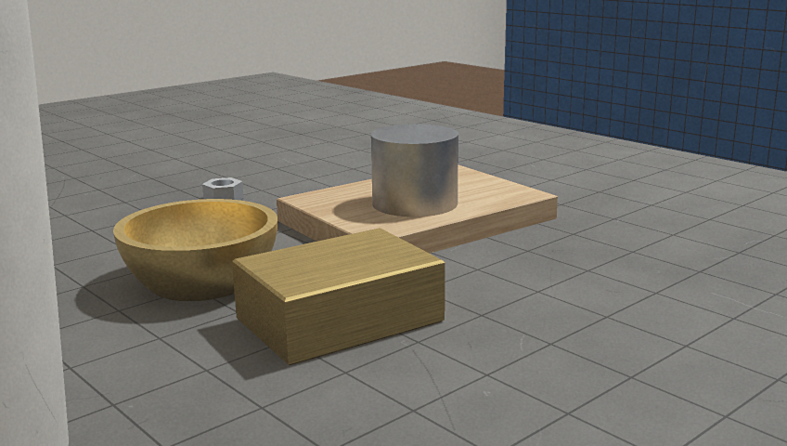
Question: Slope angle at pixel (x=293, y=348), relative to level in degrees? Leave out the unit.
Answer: 90

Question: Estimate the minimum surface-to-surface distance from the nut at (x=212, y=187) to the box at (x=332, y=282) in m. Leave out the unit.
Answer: 0.120

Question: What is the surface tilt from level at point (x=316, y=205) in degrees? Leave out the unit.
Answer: 0

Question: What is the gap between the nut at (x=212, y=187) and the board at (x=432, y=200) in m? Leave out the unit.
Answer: 0.034

